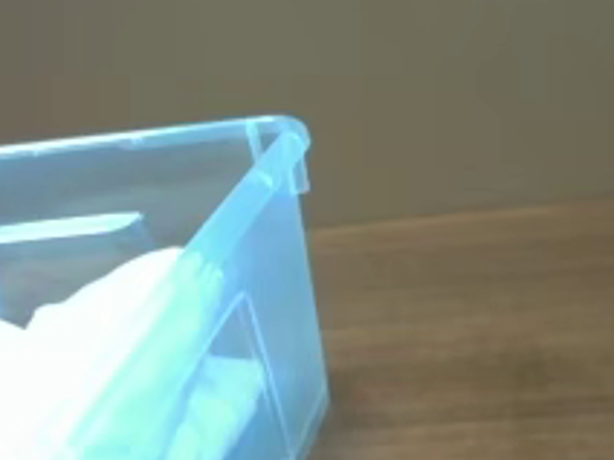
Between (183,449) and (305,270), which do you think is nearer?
(183,449)

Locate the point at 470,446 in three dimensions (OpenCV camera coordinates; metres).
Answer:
(0.072, 0.095, 0.408)

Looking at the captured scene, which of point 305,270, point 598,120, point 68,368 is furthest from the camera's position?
point 598,120

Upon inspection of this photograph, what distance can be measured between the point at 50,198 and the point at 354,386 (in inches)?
6.67

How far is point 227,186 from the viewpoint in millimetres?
458

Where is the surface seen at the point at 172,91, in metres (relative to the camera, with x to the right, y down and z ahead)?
(-0.082, -0.090, 0.647)

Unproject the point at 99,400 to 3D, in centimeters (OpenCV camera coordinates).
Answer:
(-5.1, 4.4, 26.1)

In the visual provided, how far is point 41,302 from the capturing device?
50.5cm

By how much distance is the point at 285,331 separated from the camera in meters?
0.41

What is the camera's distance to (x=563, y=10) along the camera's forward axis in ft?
1.82

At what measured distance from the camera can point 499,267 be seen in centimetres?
54.9

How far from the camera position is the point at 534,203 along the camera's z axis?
618 mm

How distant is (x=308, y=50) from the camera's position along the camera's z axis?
2.001ft

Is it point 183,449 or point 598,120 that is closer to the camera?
point 183,449

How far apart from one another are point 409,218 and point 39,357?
0.992 ft

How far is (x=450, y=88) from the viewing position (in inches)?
23.56

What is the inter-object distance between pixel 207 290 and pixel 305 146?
0.11 m

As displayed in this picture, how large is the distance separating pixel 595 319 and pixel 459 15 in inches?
8.40

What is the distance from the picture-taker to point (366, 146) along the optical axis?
24.89 inches

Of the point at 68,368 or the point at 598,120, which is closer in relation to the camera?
the point at 68,368

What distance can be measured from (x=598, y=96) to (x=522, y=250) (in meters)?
0.11

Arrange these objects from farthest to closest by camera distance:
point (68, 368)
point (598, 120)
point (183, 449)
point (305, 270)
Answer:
point (598, 120)
point (305, 270)
point (68, 368)
point (183, 449)

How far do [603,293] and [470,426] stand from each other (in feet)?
0.41
